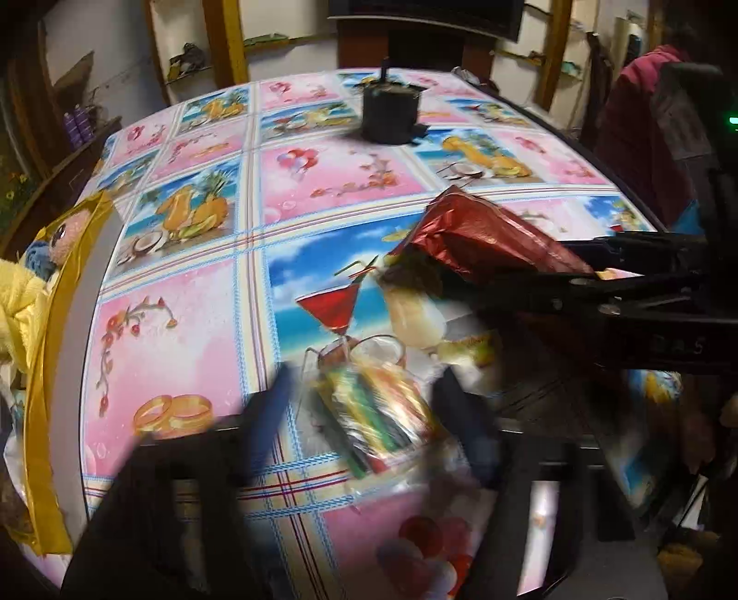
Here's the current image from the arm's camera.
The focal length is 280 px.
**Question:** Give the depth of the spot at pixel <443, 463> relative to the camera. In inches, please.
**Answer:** 4.0 in, roughly.

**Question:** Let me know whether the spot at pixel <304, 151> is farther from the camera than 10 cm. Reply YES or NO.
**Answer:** YES.

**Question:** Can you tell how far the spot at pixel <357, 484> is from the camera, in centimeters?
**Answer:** Close to 9.7 cm.

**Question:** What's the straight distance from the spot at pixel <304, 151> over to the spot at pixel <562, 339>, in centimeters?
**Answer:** Best guess: 26.2 cm.

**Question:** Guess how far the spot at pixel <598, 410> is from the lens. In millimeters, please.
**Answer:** The depth is 107 mm.

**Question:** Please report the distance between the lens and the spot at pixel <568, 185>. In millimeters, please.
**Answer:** Around 233 mm.

